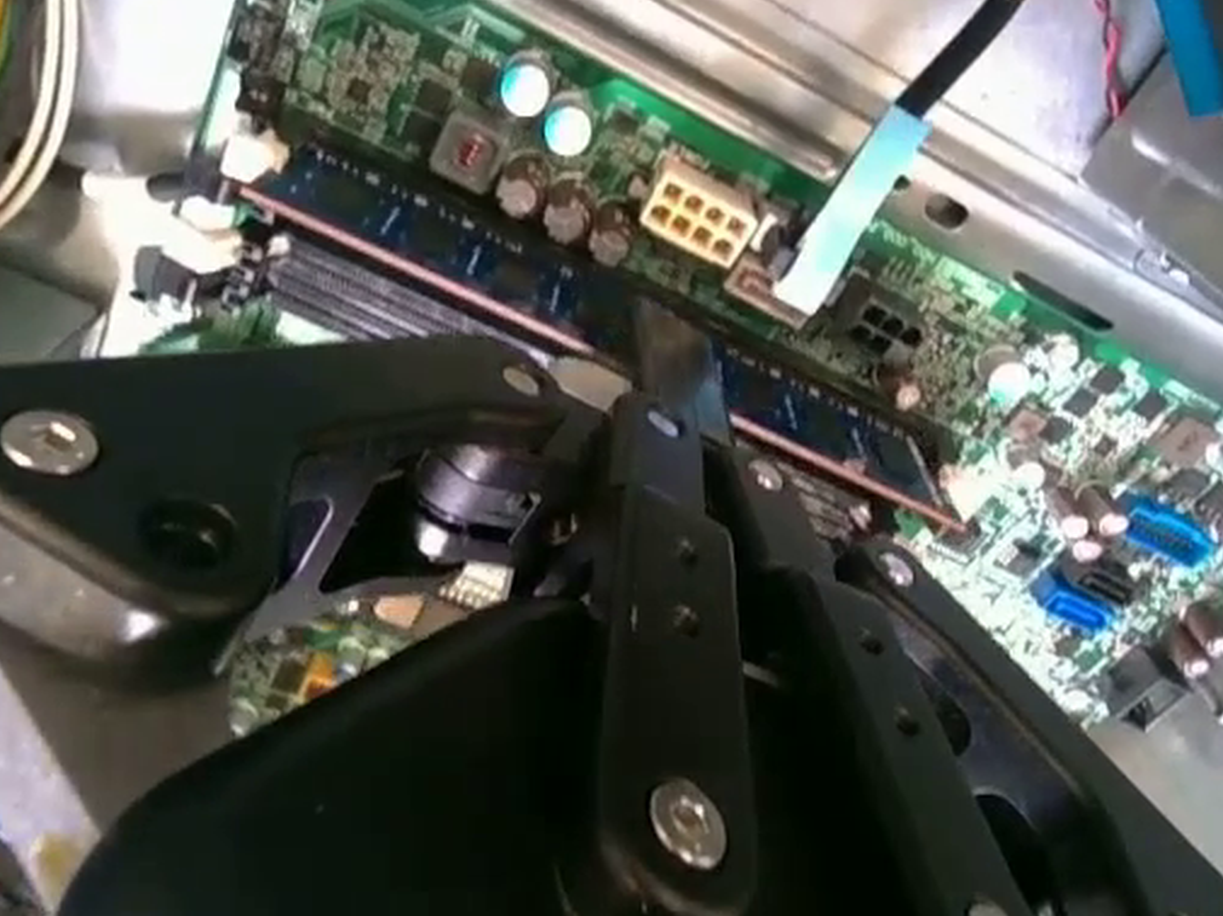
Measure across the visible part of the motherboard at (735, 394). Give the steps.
True size ≈ 24.2 cm
Edges: (211, 100), (1219, 665)
Size in pixels = √((1219 - 211)² + (665 - 100)²) = 1156 px
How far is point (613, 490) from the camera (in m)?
0.103
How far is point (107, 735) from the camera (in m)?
0.063
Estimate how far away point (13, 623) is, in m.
0.065
